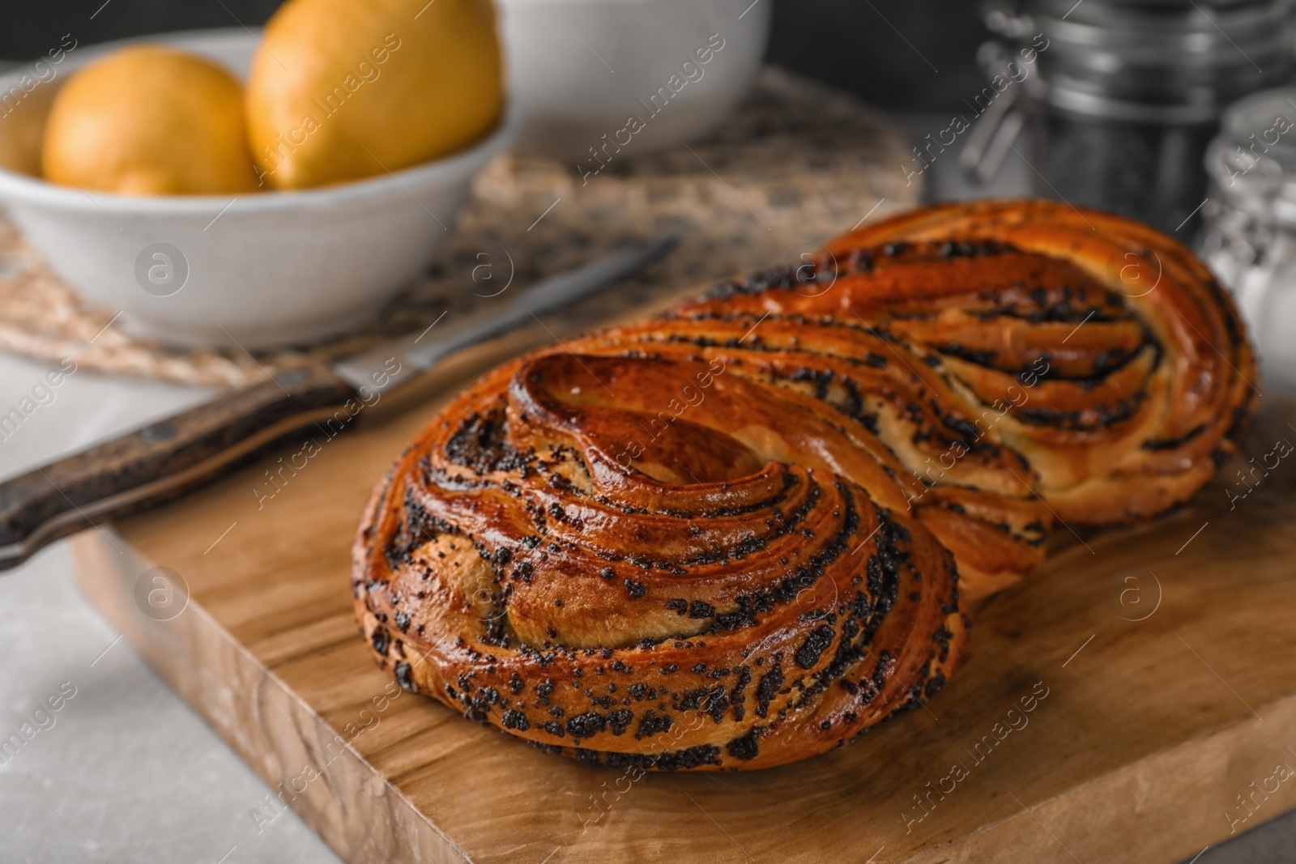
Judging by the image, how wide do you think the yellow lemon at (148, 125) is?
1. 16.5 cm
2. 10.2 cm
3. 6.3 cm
3
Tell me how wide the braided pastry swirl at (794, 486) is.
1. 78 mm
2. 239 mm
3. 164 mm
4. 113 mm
4
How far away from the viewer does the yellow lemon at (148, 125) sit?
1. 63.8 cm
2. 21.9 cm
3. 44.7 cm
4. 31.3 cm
1
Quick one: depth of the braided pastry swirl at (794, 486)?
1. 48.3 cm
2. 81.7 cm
1
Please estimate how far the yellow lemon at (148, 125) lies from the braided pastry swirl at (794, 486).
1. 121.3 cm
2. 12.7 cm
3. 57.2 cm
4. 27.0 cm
4
